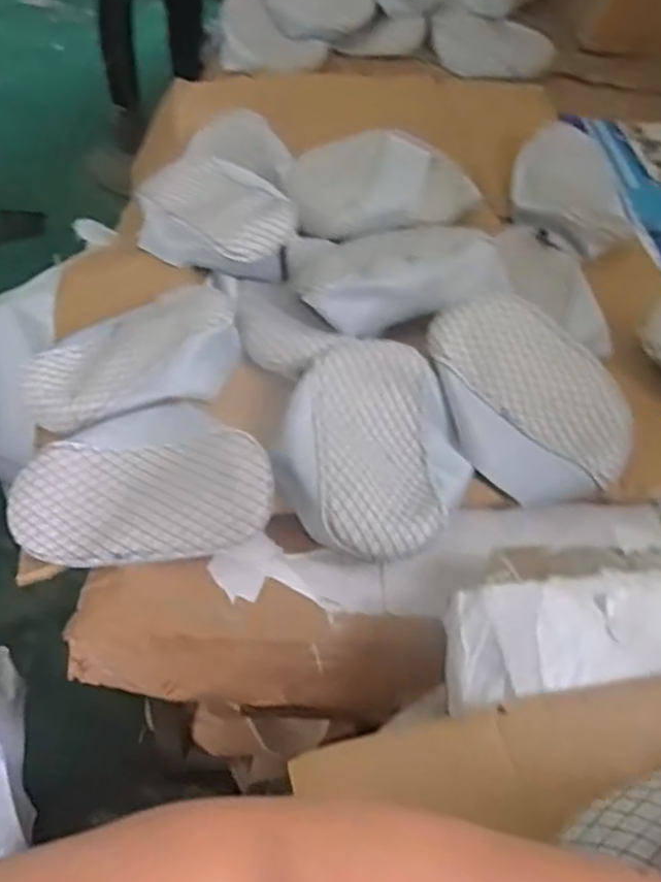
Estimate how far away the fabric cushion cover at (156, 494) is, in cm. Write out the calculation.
Edges: (6, 501), (272, 471)
Physical size ~ 31.8 cm
Apparent size = sqrt((272 - 6)**2 + (501 - 471)**2) = 268 px
Focal length ~ 760 px
Distance = focal length * physical size / apparent size = 760 * 31.8 / 268 = 90.2 cm
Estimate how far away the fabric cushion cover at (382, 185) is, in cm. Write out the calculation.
Edges: (287, 196), (461, 170)
Physical size ~ 29.0 cm
Apparent size = sqrt((461 - 287)**2 + (196 - 170)**2) = 176 px
Distance = focal length * physical size / apparent size = 760 * 29.0 / 176 = 125.2 cm
